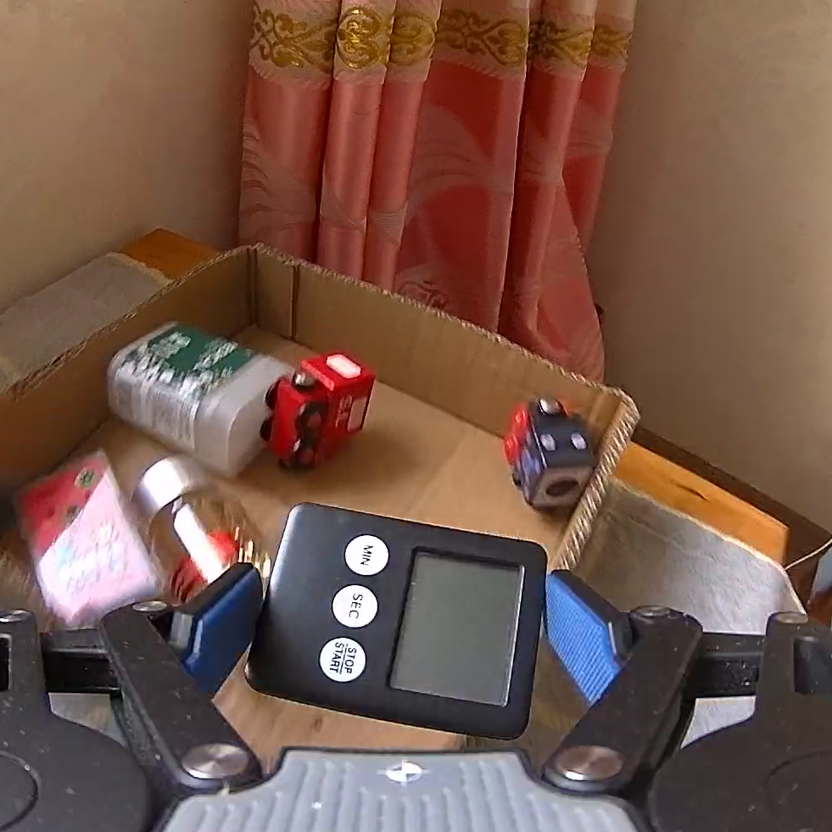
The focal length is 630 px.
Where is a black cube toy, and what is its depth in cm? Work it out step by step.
Position in the image: (549, 454)
Endpoints: (525, 501), (569, 411)
Span in the image = √((569 − 525)² + (501 − 411)²) = 100 px
Physical span ≈ 5.0 cm
Distance from the camera = focal length × physical span ÷ span in the image = 630 × 5.0 ÷ 100 = 31.5 cm
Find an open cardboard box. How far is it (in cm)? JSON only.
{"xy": [426, 348], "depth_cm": 35.4}
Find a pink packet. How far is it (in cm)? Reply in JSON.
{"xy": [86, 538], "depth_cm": 26.1}
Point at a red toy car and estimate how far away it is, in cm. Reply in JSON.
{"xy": [324, 411], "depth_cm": 30.2}
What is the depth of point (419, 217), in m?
0.694
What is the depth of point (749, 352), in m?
0.934
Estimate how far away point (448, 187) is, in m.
0.658
